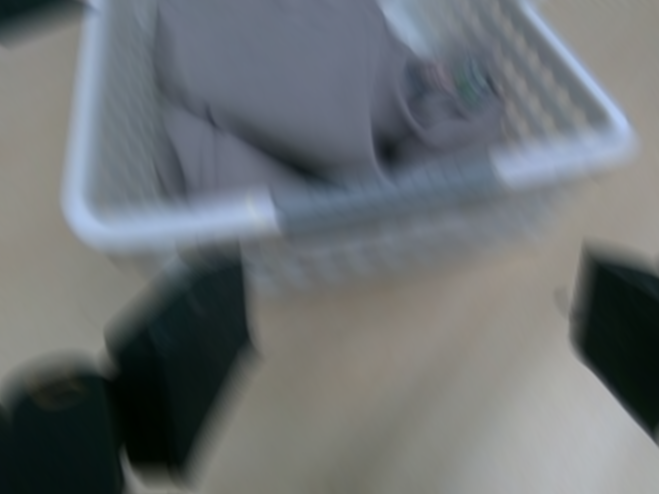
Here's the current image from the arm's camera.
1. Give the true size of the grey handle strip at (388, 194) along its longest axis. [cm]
~7.8cm
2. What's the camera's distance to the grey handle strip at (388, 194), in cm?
~15.4cm
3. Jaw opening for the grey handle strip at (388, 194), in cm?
~1.5cm
